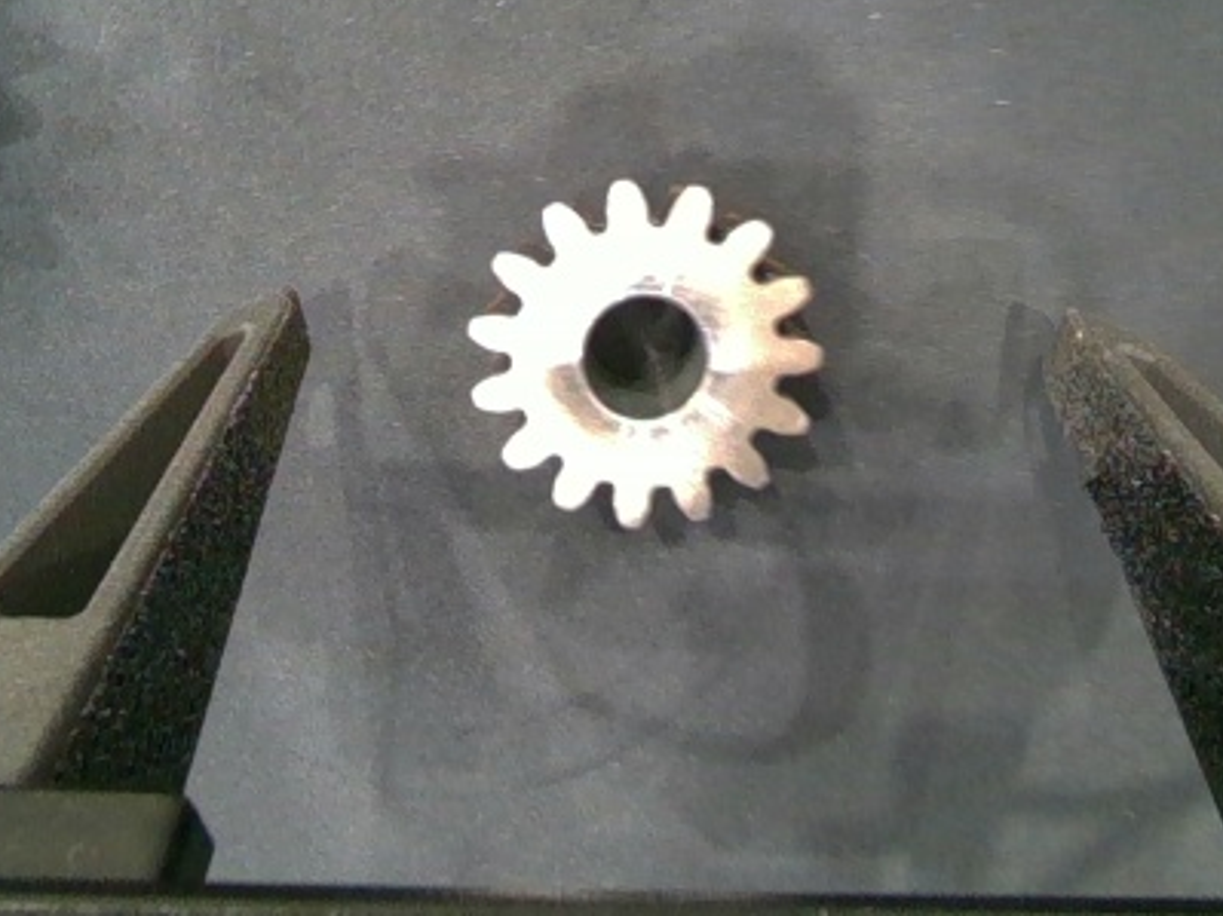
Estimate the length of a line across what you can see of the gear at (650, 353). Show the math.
Physical span ~ 3.5 cm
Edge pixels: (511, 360), (817, 346)
Span in pixels = sqrt((817 - 511)**2 + (360 - 346)**2) = 306 px
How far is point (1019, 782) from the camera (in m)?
0.153
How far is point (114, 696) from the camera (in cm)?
7.4
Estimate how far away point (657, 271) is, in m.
0.114
